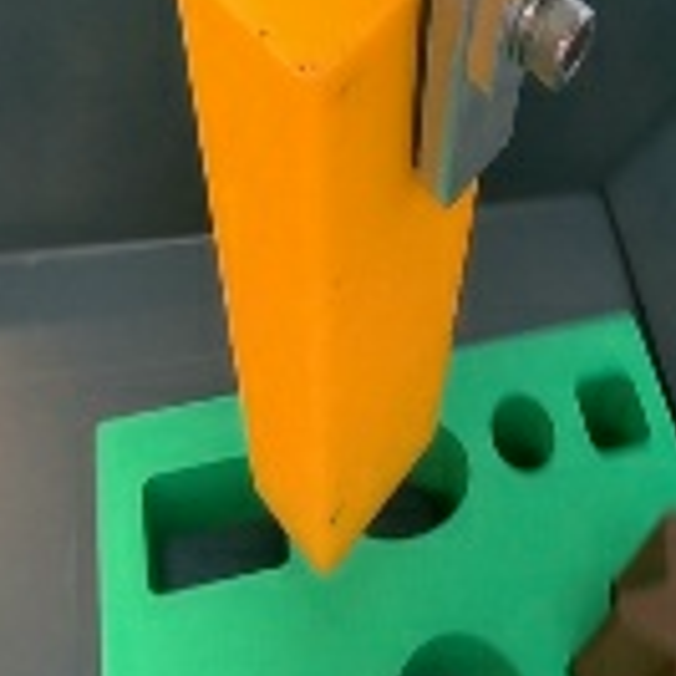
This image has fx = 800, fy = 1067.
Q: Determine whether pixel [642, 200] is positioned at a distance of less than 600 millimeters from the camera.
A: Yes.
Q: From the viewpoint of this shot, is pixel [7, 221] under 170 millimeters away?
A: No.
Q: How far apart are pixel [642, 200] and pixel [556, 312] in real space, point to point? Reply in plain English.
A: Around 68 millimeters.
